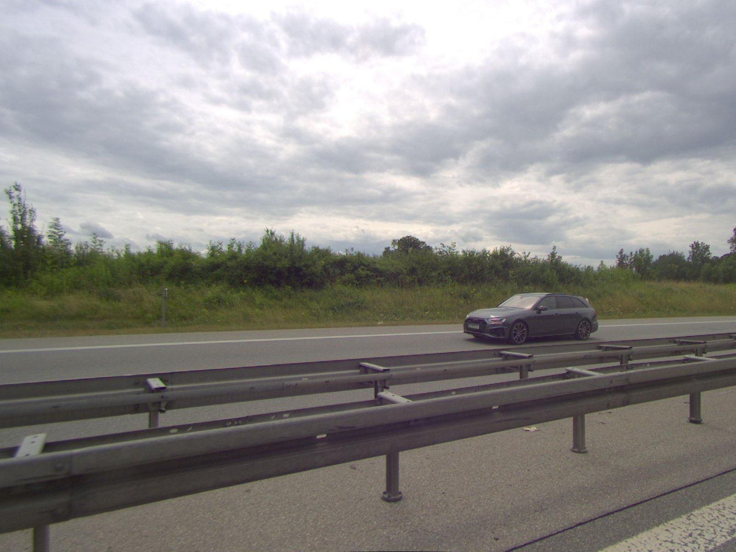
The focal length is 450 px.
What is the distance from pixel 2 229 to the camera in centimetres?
1911

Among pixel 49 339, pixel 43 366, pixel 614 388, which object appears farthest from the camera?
pixel 49 339

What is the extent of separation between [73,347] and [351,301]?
492 inches

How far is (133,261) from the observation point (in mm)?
19809

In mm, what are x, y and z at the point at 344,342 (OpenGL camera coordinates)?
(-569, -1636, -11547)

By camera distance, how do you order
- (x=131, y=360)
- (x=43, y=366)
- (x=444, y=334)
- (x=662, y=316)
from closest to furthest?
(x=43, y=366) → (x=131, y=360) → (x=444, y=334) → (x=662, y=316)

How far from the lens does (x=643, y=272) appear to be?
41.1 metres

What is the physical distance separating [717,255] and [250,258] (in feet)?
182

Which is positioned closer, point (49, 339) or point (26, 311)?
point (49, 339)

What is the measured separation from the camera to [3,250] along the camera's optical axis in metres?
18.1

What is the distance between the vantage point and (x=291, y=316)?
19.2m

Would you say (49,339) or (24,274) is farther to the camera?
(24,274)

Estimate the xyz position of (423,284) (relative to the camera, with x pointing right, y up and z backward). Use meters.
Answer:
(3.19, -0.43, -25.59)

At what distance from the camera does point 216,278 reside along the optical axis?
20796 millimetres

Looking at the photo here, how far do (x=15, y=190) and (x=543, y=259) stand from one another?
29034mm

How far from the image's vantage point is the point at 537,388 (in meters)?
3.30

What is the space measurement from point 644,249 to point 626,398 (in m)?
44.7

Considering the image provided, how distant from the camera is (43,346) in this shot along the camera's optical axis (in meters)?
10.5

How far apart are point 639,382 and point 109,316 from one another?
1729cm

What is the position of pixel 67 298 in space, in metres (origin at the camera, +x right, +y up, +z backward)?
(-10.77, -0.80, -17.13)

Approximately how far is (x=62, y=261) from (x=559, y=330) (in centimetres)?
1991

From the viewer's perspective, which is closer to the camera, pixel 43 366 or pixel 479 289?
pixel 43 366

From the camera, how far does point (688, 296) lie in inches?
1417
